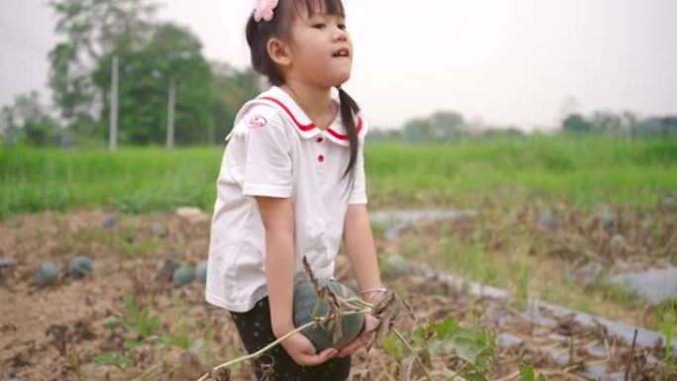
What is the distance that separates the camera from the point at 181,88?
31.6 metres

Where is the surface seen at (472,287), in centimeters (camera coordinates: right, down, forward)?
(72, 52, 380)

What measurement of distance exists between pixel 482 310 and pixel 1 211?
4.44m

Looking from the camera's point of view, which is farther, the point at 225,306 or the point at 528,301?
the point at 528,301

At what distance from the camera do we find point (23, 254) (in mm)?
4355

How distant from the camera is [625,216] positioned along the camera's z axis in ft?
17.3

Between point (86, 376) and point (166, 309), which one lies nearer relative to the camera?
point (86, 376)

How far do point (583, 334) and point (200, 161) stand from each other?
8.48 metres

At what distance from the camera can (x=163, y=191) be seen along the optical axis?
22.8 feet

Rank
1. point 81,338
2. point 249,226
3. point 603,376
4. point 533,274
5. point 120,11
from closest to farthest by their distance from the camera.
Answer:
1. point 249,226
2. point 603,376
3. point 81,338
4. point 533,274
5. point 120,11

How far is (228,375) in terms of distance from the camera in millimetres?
1553

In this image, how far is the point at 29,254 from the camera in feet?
14.5

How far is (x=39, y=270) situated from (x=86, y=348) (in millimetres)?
1156

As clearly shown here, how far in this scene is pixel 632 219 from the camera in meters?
5.16

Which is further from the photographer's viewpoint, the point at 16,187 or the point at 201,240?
the point at 16,187

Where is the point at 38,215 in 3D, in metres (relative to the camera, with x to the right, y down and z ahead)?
(-2.62, 0.22, 6.16)

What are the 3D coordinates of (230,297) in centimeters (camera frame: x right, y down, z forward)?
(-28, 28, 183)

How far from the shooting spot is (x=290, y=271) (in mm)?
1678

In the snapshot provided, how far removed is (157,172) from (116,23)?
15941 millimetres

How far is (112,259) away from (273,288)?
2990 millimetres

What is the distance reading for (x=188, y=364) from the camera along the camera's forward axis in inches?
89.7

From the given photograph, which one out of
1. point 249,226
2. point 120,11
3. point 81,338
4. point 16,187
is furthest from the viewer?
point 120,11

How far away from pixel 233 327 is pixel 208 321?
0.14m
